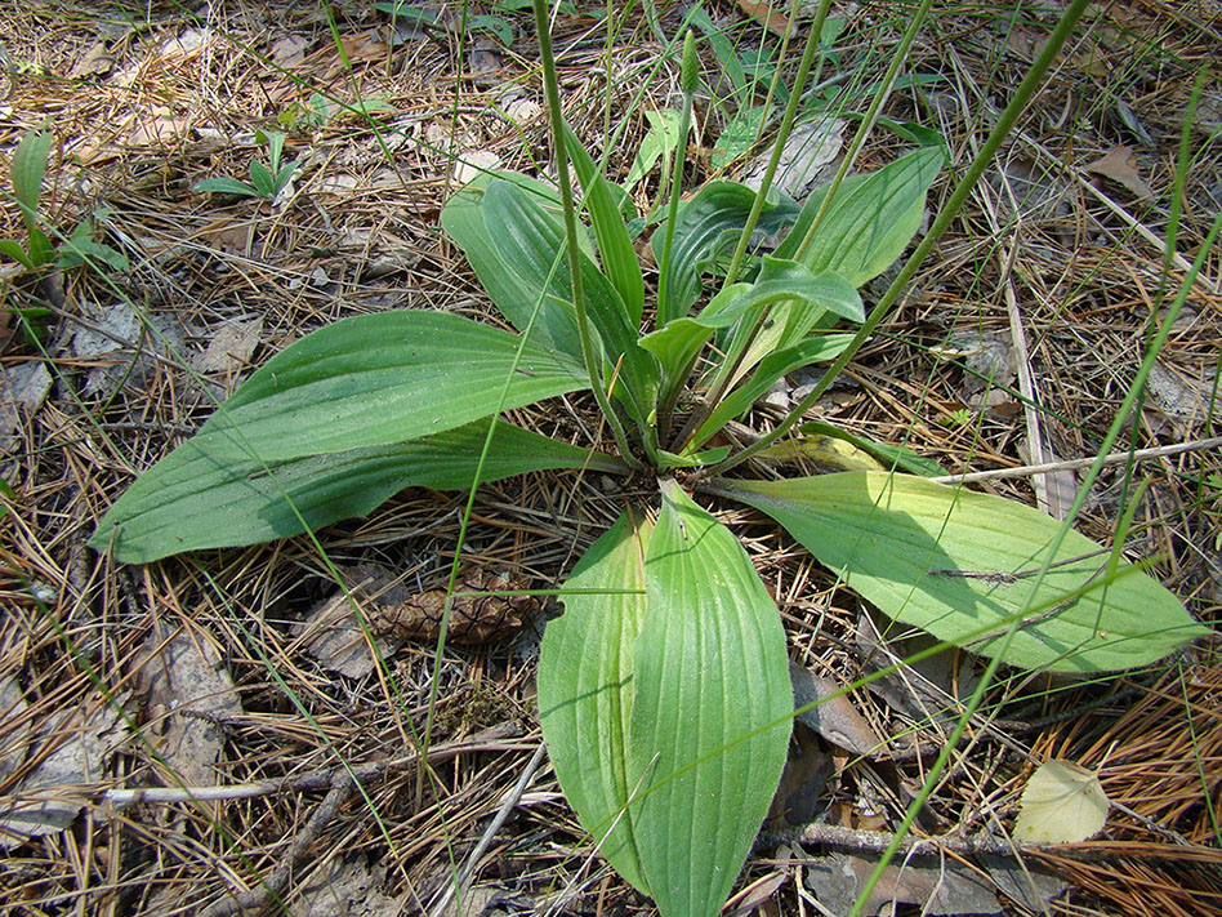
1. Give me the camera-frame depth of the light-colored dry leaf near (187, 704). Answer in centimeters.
24.3 centimeters
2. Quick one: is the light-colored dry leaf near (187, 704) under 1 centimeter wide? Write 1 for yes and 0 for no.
0
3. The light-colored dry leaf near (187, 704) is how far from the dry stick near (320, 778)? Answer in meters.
0.047 meters
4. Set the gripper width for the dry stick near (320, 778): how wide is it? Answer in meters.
0.004 meters
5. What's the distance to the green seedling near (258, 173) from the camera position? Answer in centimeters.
34.1 centimeters
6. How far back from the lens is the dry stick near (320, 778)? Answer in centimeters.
23.1 centimeters
